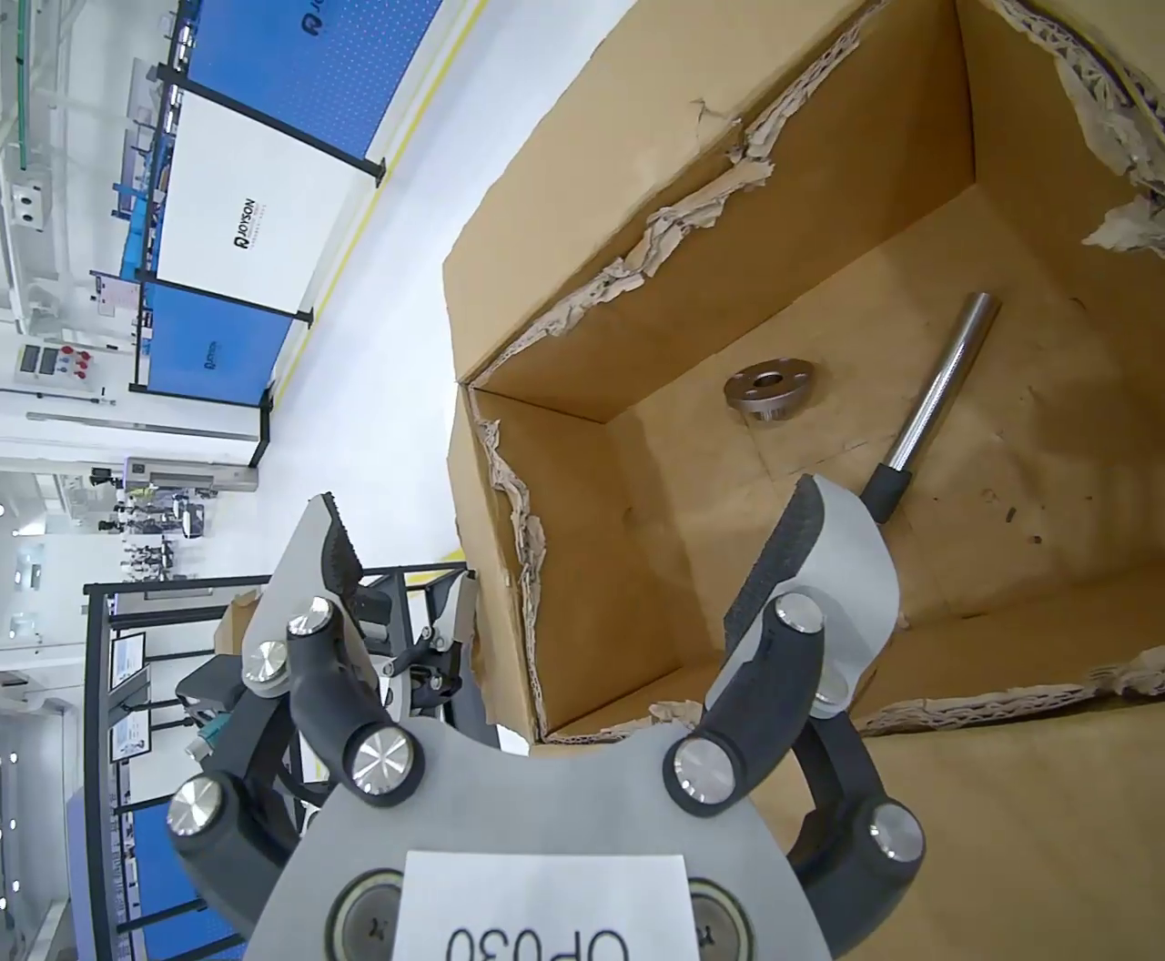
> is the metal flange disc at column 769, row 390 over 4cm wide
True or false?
True
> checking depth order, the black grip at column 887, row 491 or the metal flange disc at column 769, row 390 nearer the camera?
black grip
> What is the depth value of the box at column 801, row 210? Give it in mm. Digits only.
228
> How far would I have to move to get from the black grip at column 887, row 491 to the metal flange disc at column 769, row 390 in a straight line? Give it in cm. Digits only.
9.5
